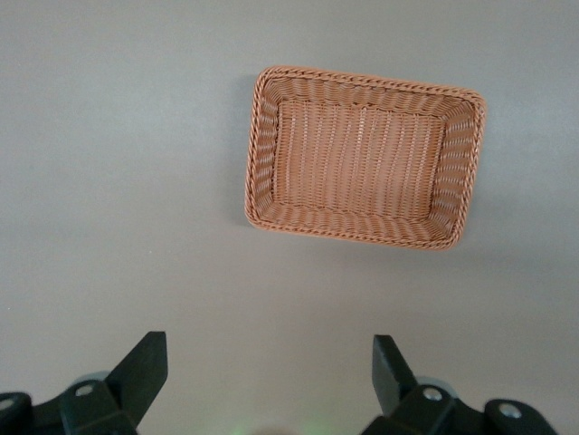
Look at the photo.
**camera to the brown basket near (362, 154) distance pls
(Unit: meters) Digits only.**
0.590

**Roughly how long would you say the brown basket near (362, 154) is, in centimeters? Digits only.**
34.8

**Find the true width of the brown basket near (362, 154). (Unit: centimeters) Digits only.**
24.6

